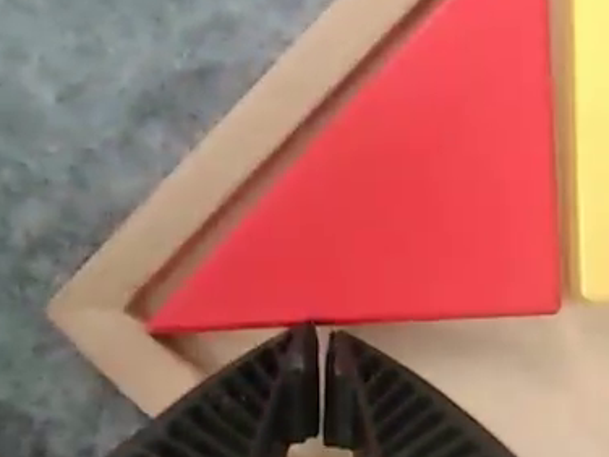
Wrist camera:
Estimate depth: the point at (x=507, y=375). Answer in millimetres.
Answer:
128 mm
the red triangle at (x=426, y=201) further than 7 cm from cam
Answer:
yes
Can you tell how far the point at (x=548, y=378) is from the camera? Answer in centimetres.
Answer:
12.7 cm
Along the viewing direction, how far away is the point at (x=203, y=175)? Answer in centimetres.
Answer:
12.6 cm
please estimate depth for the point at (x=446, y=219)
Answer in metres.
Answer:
0.122 m
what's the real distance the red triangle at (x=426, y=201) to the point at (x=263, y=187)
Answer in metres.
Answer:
0.028 m
